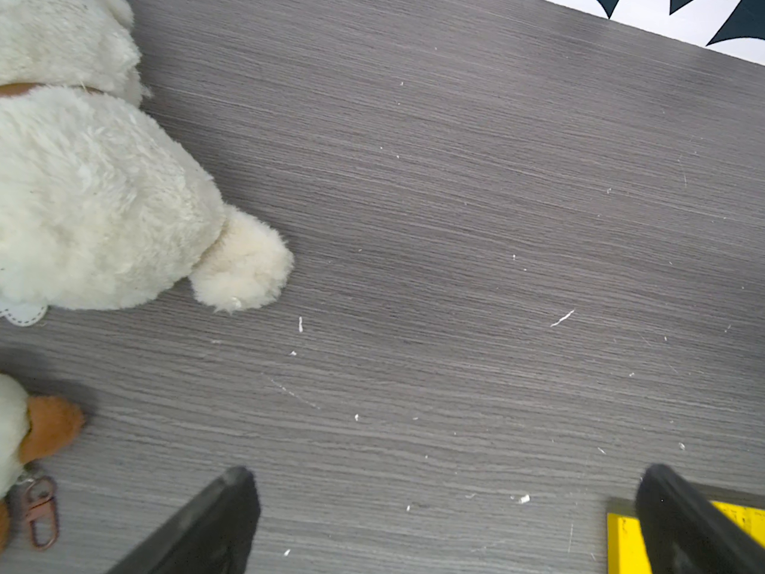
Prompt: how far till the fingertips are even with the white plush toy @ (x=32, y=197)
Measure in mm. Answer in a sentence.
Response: In the pointing direction, the distance still to close between the jaws and the white plush toy @ (x=32, y=197) is 104 mm.

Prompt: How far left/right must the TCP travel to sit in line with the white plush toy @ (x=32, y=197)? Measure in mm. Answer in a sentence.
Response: Lining my fingers up with the white plush toy @ (x=32, y=197) takes a sideways move of 175 mm left.

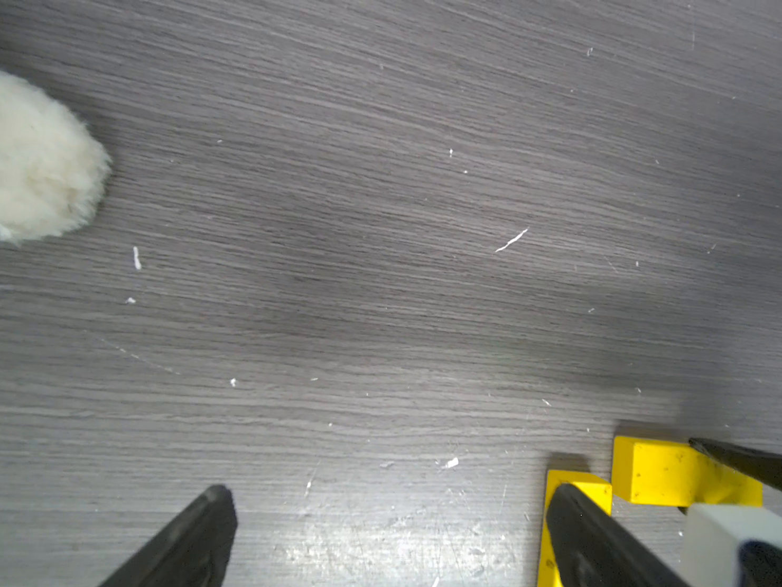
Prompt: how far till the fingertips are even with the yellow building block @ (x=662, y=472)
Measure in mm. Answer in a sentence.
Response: In the pointing direction, the distance still to close between the jaws and the yellow building block @ (x=662, y=472) is 67 mm.

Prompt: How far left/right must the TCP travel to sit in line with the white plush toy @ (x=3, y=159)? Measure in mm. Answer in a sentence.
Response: Lining my fingers up with the white plush toy @ (x=3, y=159) takes a sideways move of 140 mm left.

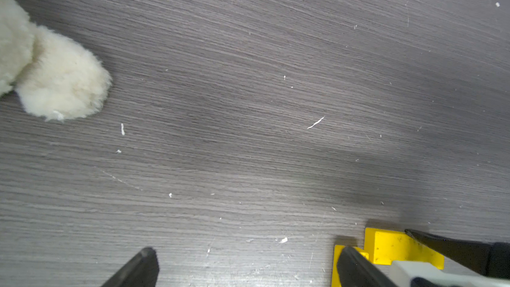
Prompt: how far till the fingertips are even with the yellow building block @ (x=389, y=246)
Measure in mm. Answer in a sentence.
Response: In the pointing direction, the distance still to close between the jaws and the yellow building block @ (x=389, y=246) is 76 mm.

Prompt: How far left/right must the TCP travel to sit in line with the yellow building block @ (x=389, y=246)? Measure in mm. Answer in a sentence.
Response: Lining my fingers up with the yellow building block @ (x=389, y=246) takes a sideways move of 147 mm right.

